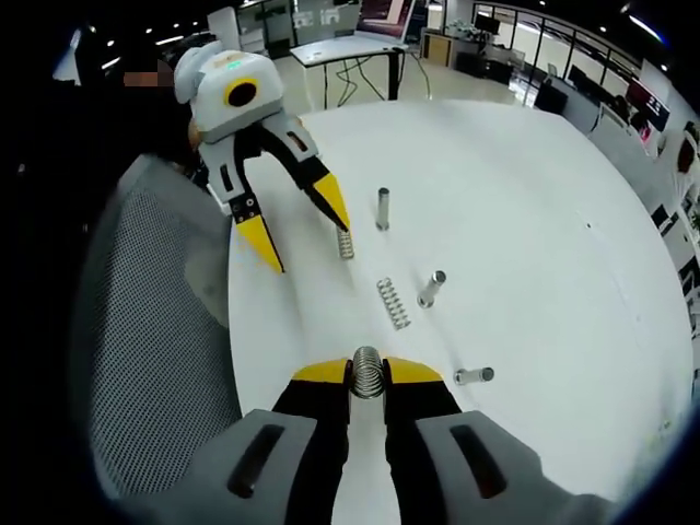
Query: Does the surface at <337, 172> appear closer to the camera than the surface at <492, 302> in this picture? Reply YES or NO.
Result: NO
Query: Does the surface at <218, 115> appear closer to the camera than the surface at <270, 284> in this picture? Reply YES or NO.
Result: YES
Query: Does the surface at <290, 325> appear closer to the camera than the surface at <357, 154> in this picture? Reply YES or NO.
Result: YES
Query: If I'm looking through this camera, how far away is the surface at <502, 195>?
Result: 30.9 centimetres
